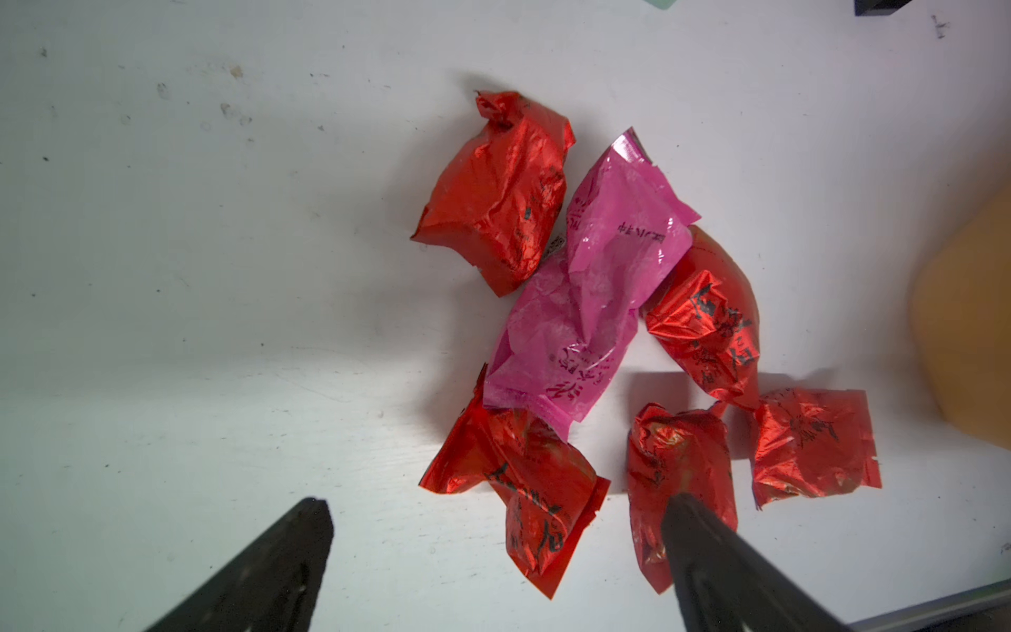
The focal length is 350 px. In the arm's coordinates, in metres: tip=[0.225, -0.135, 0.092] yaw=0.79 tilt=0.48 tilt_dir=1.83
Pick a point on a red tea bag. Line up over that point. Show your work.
Red tea bag: pixel (503, 448)
Where the gripper would land: (469, 432)
Error right in the image ≈ 0.013 m
Error up in the image ≈ -0.005 m
Image right, in the arm's axes = (cos(yaw), sin(yaw)) = (cos(0.79), sin(0.79)) = (0.704, 0.710)
Image up, in the arm's axes = (-sin(yaw), cos(yaw)) = (-0.710, 0.704)
Move = error right × image right + error up × image up = 0.013 × (0.704, 0.710) + (-0.005) × (-0.710, 0.704) = (0.013, 0.006) m
New position = tip + move = (0.225, -0.135) + (0.013, 0.006) = (0.238, -0.129) m
Length of the move = √(0.013² + 0.006²) = 0.014 m
Lined up to begin with (within 0.02 m)? 0.014 < 0.02, so yes
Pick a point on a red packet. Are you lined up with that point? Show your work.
Red packet: pixel (489, 216)
Where the gripper would land: (469, 432)
Error right in the image ≈ 0.009 m
Error up in the image ≈ 0.083 m
Image right, in the arm's axes = (cos(yaw), sin(yaw)) = (cos(0.79), sin(0.79)) = (0.704, 0.710)
Image up, in the arm's axes = (-sin(yaw), cos(yaw)) = (-0.710, 0.704)
Move = error right × image right + error up × image up = 0.009 × (0.704, 0.710) + 0.083 × (-0.710, 0.704) = (-0.053, 0.065) m
New position = tip + move = (0.225, -0.135) + (-0.053, 0.065) = (0.172, -0.070) m
Length of the move = √((-0.053)² + 0.065²) = 0.084 m
Lined up (within 0.02 m)? 0.084 ≥ 0.02, so no
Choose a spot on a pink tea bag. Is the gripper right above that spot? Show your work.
Pink tea bag: pixel (574, 321)
Where the gripper would land: (469, 432)
Error right in the image ≈ 0.044 m
Error up in the image ≈ 0.044 m
Image right, in the arm's axes = (cos(yaw), sin(yaw)) = (cos(0.79), sin(0.79)) = (0.704, 0.710)
Image up, in the arm's axes = (-sin(yaw), cos(yaw)) = (-0.710, 0.704)
Move = error right × image right + error up × image up = 0.044 × (0.704, 0.710) + 0.044 × (-0.710, 0.704) = (0.000, 0.062) m
New position = tip + move = (0.225, -0.135) + (0.000, 0.062) = (0.225, -0.073) m
Length of the move = √(0.000² + 0.062²) = 0.062 m
Lined up (within 0.02 m)? 0.062 ≥ 0.02, so no
